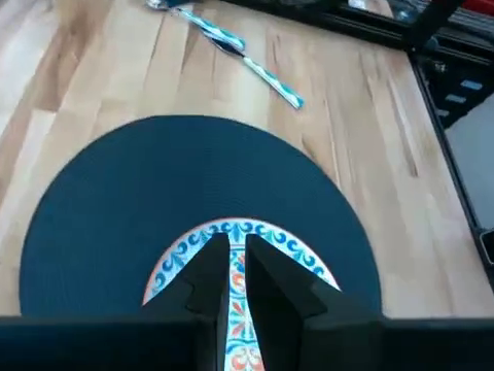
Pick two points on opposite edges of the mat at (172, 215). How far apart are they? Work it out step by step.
Physical size ≈ 37.3 cm
Endpoints: (33, 217), (353, 213)
Apparent size = √((353 − 33)² + (217 − 213)²) = 320 px
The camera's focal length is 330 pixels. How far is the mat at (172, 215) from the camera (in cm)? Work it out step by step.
Distance = focal length × physical size / apparent size = 330 × 37.3 / 320 = 38.5 cm
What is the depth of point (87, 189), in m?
0.362
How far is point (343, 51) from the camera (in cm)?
62.0
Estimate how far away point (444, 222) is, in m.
0.458
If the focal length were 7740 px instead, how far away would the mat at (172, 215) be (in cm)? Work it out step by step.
Distance = focal length × physical size / apparent size = 7740 × 37.3 / 320 = 902.2 cm
